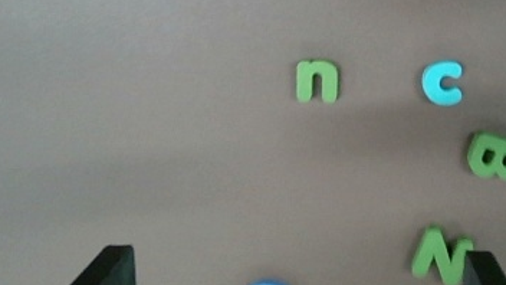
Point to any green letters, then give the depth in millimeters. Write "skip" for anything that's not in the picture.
(499, 154), 322 mm
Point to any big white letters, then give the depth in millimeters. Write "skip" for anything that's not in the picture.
skip
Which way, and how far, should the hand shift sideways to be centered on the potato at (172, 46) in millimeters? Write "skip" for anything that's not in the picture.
skip
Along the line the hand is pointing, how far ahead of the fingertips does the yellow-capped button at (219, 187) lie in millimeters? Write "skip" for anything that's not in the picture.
skip
